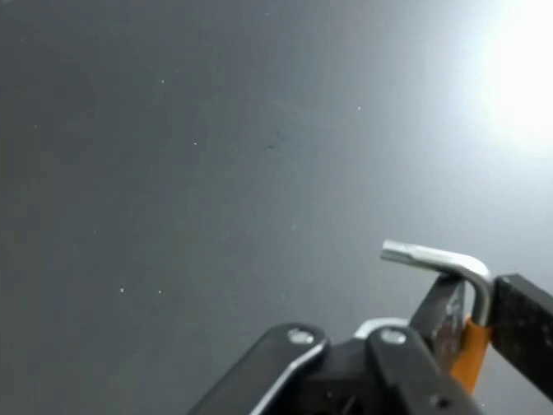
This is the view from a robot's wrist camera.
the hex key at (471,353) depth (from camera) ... 11.4 cm
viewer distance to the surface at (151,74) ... 46.1 cm
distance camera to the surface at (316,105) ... 47.0 cm
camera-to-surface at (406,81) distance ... 49.9 cm
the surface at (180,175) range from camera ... 42.3 cm
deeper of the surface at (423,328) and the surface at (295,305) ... The surface at (295,305)
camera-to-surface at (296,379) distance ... 11.1 cm
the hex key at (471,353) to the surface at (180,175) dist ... 32.8 cm
